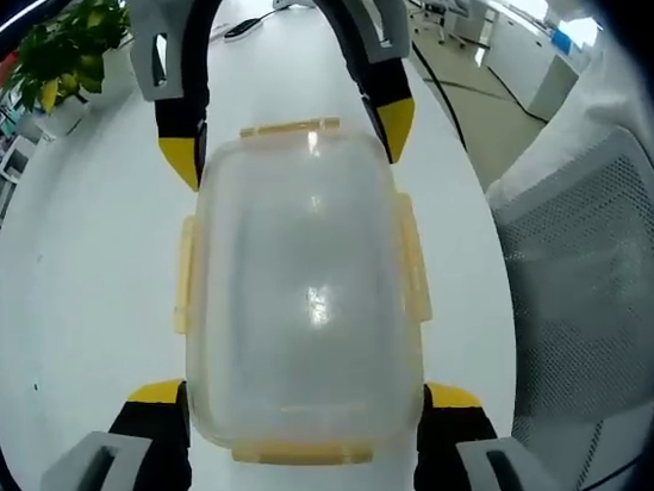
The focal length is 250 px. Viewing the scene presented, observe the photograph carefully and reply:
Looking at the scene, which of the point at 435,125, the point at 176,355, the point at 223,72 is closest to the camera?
the point at 176,355

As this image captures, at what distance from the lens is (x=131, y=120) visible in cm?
28.6

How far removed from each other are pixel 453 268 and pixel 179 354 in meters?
0.228

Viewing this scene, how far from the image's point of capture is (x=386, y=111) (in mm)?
110

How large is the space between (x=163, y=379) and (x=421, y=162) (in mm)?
298

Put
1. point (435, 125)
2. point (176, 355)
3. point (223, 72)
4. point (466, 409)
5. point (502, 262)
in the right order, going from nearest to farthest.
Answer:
point (466, 409)
point (176, 355)
point (502, 262)
point (435, 125)
point (223, 72)

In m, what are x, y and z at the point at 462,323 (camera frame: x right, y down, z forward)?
(0.105, 0.057, 0.166)

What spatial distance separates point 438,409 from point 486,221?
183 millimetres

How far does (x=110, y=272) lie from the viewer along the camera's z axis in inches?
7.39

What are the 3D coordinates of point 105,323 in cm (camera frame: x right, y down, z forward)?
(-21.8, 7.2, 16.8)

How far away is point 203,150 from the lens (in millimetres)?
120

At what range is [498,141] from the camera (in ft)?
4.224

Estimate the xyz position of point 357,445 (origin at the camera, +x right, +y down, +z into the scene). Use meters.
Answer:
(0.015, 0.082, 0.081)

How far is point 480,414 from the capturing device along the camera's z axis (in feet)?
0.208

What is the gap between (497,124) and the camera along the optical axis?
135.3cm

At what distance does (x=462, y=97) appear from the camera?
144.9 centimetres

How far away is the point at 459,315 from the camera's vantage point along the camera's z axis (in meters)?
0.169

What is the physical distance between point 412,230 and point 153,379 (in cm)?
22.2

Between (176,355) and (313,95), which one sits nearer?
(176,355)

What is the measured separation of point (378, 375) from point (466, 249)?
0.144 meters

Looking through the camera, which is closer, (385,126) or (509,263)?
(385,126)

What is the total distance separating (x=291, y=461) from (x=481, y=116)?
2002 millimetres
